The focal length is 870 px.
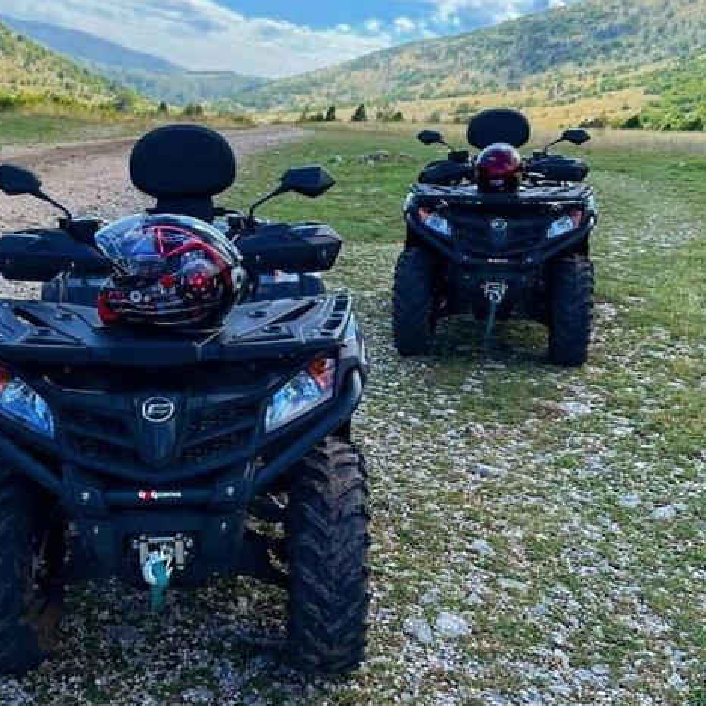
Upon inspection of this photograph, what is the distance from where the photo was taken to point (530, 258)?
6603 mm

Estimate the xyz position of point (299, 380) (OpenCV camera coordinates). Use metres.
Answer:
(-0.19, 0.10, 3.04)

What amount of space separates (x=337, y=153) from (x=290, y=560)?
70.1 feet

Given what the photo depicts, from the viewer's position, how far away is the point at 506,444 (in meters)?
5.53

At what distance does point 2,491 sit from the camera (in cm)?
294

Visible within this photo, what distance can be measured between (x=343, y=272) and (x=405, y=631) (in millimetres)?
6736

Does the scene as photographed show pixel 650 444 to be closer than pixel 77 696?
No

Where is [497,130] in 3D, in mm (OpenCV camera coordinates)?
(1272, -1984, 7882)

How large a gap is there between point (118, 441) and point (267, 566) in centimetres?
74

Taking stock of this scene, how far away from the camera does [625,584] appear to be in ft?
13.4

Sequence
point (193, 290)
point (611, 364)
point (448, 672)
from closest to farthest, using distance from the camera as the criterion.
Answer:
1. point (193, 290)
2. point (448, 672)
3. point (611, 364)

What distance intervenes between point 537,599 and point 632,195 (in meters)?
15.5

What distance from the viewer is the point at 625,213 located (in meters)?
15.3

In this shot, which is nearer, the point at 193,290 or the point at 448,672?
the point at 193,290

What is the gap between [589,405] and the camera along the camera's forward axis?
20.4 feet

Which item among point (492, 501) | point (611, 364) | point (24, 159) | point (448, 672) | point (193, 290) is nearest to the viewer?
point (193, 290)

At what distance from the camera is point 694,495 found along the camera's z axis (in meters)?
4.96

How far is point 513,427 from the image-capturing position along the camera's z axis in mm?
5796

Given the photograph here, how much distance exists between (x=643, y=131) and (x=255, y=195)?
2923cm

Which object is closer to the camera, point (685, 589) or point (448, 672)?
point (448, 672)

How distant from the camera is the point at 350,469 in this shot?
3.16m

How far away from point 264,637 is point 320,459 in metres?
0.88

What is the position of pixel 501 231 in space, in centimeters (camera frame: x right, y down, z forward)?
(109, -90, 659)
